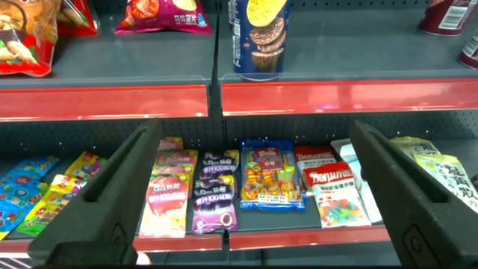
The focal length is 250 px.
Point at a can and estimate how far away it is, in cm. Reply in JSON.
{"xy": [261, 19], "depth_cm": 25.5}
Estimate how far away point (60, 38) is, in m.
0.421
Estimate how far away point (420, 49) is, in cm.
37.4
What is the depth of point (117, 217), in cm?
8.2
